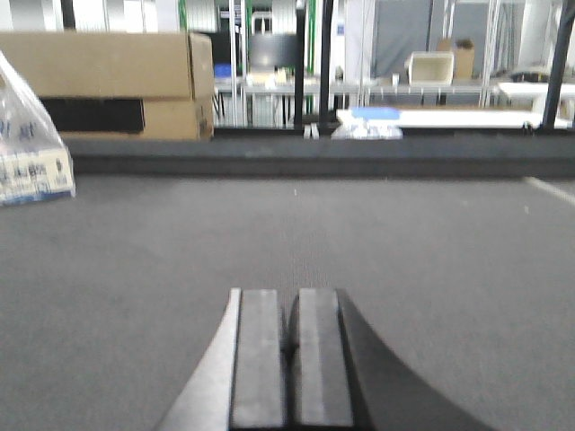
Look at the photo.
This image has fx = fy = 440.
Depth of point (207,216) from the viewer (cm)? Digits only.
69.4
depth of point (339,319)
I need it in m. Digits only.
0.103
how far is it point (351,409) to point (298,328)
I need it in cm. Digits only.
2.3
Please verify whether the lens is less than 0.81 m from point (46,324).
Yes
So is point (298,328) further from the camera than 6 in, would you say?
No
